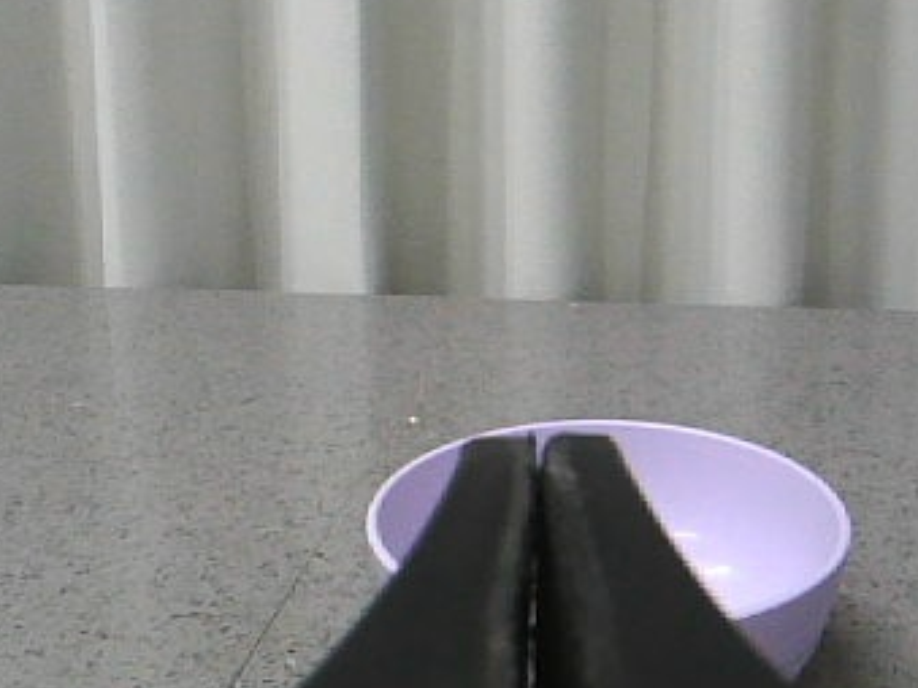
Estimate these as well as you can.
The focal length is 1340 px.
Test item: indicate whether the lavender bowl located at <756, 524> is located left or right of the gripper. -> Right.
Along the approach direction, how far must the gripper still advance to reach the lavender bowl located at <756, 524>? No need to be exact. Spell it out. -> Nine inches.
